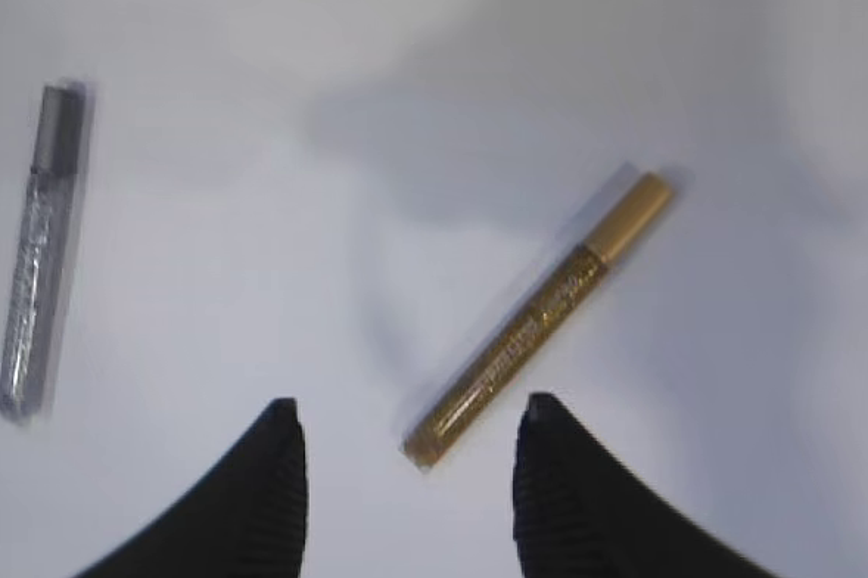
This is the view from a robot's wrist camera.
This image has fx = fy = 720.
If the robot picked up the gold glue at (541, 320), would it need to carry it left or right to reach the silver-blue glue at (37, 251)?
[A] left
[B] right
A
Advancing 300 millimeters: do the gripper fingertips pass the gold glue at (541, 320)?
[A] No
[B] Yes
B
